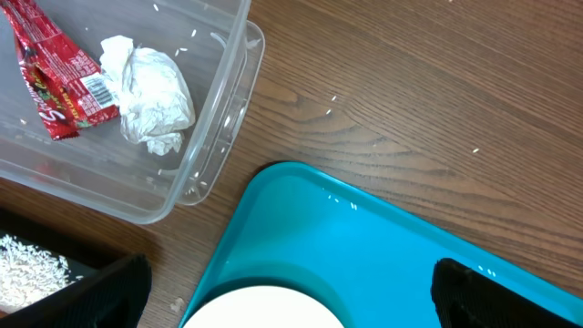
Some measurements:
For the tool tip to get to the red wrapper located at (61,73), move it 0.188 metres left, 0.034 metres up and 0.176 metres forward.
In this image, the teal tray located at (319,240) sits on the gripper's right.
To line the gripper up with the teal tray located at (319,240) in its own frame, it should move 0.028 metres right and 0.132 metres down.
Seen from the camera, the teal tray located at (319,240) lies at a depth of 0.306 metres.
